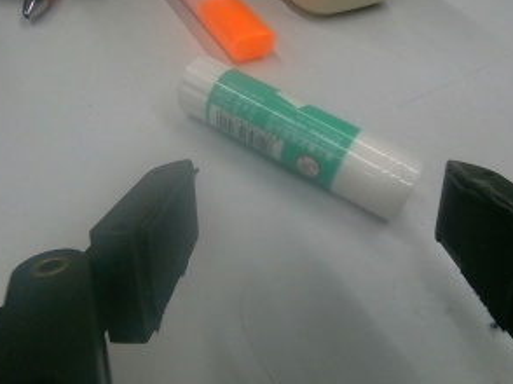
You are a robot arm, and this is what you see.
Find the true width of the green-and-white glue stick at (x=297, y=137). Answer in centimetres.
roughly 2.5 centimetres
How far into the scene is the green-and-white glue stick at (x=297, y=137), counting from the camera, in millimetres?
roughly 136 millimetres
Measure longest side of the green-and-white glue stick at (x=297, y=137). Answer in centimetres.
roughly 9.6 centimetres
